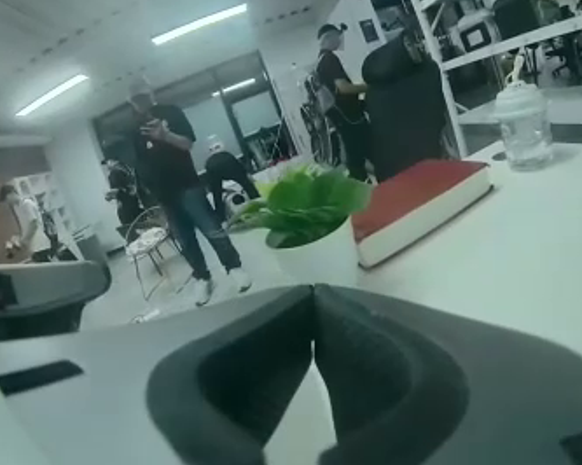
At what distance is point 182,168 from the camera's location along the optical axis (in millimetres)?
1683

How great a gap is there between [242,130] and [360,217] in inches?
176.13

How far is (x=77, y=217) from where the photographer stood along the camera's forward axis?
425.5 cm

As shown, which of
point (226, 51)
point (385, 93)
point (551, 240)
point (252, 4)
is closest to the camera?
point (551, 240)

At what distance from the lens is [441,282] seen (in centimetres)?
27.7

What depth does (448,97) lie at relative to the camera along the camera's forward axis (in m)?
1.371

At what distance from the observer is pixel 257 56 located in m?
3.978

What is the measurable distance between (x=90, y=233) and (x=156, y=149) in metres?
3.494

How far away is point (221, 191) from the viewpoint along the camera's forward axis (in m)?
3.180

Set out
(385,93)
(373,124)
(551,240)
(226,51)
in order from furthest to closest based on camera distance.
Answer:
(226,51), (373,124), (385,93), (551,240)

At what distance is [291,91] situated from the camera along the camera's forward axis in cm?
386.3

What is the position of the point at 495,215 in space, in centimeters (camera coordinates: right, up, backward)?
(28.7, 0.9, -31.7)

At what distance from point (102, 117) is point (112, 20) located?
8.431 ft

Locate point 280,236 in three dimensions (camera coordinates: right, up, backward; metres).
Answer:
(-0.012, -0.005, -0.298)

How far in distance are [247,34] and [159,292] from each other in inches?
164.44

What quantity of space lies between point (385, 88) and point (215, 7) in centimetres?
314.0

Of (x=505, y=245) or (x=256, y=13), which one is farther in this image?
(x=256, y=13)

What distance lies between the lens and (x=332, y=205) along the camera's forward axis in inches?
10.71

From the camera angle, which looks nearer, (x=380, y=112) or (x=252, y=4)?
(x=380, y=112)

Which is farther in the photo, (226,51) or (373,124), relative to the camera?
(226,51)

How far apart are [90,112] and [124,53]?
65.79 inches

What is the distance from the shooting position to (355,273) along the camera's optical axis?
32.3 cm

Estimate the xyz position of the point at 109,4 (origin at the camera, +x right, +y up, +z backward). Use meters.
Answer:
(-1.919, 2.106, -1.724)
